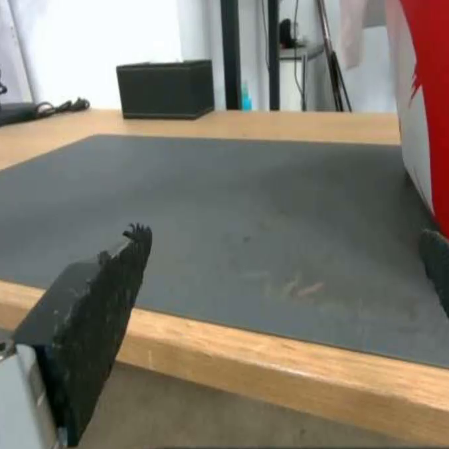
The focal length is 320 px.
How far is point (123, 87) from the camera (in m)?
0.793
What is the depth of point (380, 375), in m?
0.205
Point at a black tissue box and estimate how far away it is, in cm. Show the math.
Pixel: (157, 90)
Opposite edges: (119, 92), (213, 88)
Size in pixels = √((213 - 119)² + (92 - 88)²) = 94 px
True size ≈ 23.1 cm
Distance = focal length · true size / size in pixels = 320 · 23.1 / 94 = 78.6 cm
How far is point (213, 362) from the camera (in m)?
0.228
